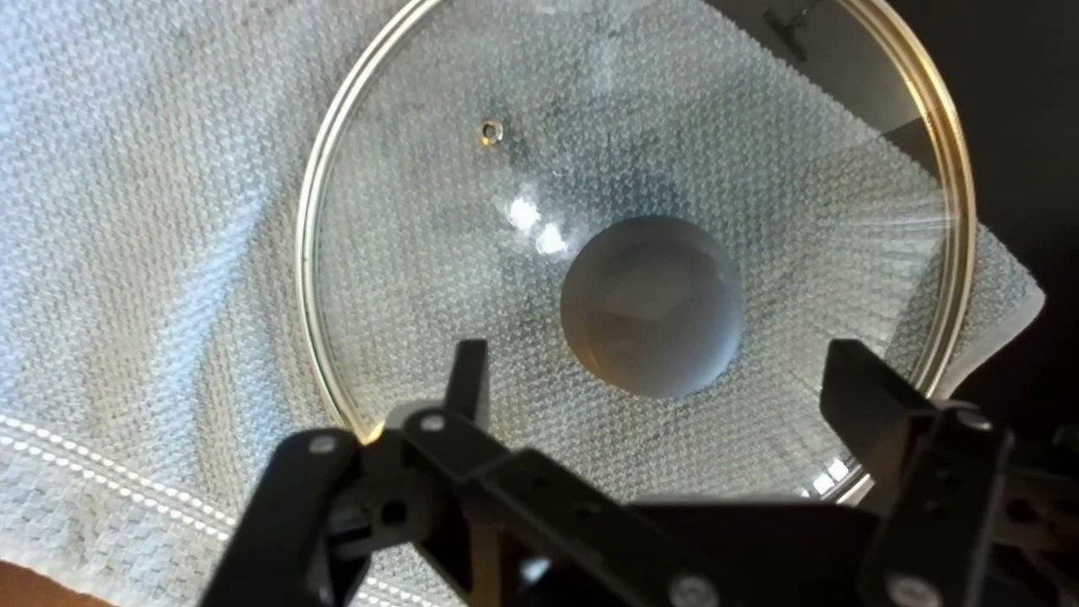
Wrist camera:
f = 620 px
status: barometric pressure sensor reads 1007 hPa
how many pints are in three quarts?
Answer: there are 6 pints in three quarts.
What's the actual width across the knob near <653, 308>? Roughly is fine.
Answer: Approx. 6 cm.
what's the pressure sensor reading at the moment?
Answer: the pressure sensor is reading 1007 hPa.
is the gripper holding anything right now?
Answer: doesn't look like it, the jaws are open
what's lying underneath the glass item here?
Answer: a light grey textured cloth
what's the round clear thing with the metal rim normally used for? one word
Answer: covering
